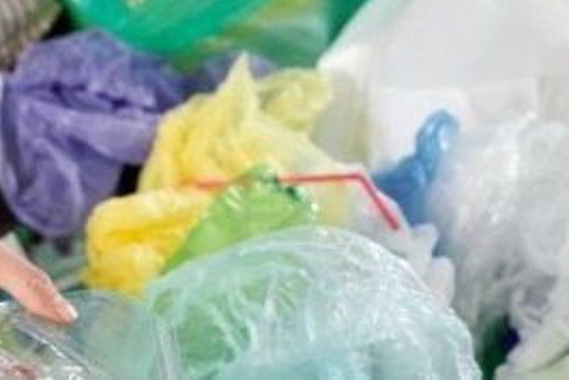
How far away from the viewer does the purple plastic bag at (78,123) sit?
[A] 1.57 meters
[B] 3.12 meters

[A]

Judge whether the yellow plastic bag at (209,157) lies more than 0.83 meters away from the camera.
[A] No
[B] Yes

[B]

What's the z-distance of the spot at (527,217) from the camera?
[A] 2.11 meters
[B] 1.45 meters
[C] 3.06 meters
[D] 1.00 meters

[B]

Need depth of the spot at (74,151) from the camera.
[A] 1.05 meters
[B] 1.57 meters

[B]

